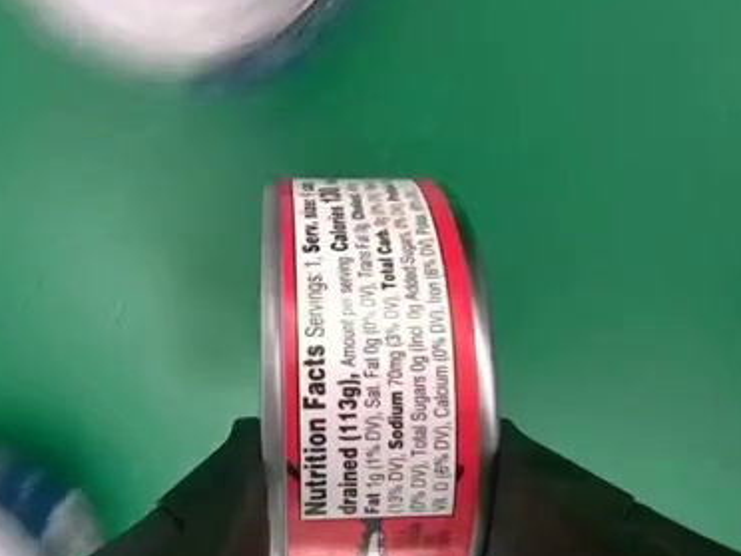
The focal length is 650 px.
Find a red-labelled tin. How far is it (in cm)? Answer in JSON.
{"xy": [377, 385], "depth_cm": 8.8}
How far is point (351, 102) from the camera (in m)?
0.17
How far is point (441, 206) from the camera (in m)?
0.10
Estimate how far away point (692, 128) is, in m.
0.16
